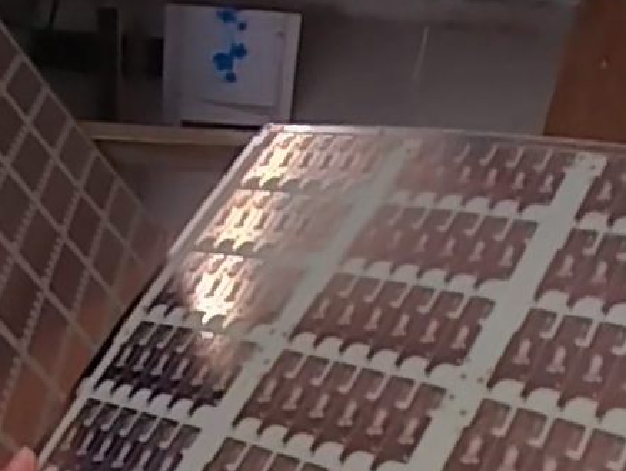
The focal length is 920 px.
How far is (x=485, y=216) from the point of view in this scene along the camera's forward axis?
1.283 ft

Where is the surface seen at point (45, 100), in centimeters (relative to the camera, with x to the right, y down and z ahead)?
(-26.7, -13.4, 91.0)

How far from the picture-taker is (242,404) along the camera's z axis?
1.193ft

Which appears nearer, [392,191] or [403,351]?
[403,351]

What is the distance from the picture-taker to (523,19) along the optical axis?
98.7cm

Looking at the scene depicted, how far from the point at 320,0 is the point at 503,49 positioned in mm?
231

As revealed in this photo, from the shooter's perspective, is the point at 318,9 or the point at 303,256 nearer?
the point at 303,256

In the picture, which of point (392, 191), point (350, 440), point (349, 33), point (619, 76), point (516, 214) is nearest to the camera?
point (350, 440)

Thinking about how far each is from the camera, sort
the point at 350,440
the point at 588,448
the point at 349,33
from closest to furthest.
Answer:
the point at 588,448, the point at 350,440, the point at 349,33

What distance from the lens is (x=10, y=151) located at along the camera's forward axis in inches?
33.66

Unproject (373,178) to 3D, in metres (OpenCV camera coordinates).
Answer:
(0.029, -0.027, 0.436)

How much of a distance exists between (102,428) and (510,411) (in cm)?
17.6

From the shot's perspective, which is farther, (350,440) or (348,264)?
(348,264)

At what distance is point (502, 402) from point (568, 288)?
56 mm

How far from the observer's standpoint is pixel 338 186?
44.2 centimetres

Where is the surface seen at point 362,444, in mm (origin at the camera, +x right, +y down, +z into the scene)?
(18, 74, 326)

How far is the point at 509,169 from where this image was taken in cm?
40.6

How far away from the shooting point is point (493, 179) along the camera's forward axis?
15.91 inches

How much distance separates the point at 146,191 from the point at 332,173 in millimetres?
622

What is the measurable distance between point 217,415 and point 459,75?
2.600 feet

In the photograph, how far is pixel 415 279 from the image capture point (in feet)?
1.243

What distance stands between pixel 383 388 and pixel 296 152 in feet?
0.547

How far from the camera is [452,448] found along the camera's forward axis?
311 millimetres
